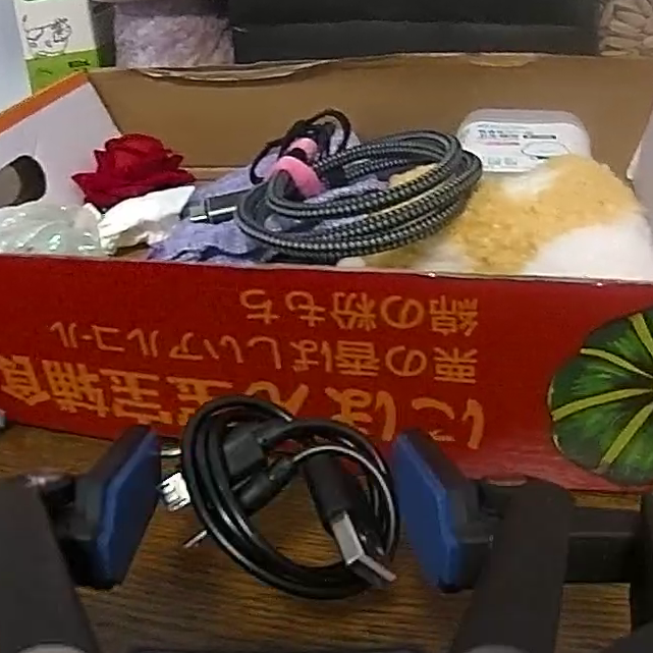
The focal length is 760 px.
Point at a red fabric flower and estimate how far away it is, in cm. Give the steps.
Location: (137, 165)
Edges: (76, 184), (177, 153)
Size in pixels = √((177 - 76)² + (184 - 153)²) = 106 px
Physical size ≈ 5.7 cm
Distance = focal length · physical size / size in pixels = 760 · 5.7 / 106 = 40.9 cm
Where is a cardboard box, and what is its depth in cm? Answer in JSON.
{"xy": [635, 381], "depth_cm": 16.9}
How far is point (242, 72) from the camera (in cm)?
40.3
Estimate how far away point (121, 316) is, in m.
0.205
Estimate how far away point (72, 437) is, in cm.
24.1
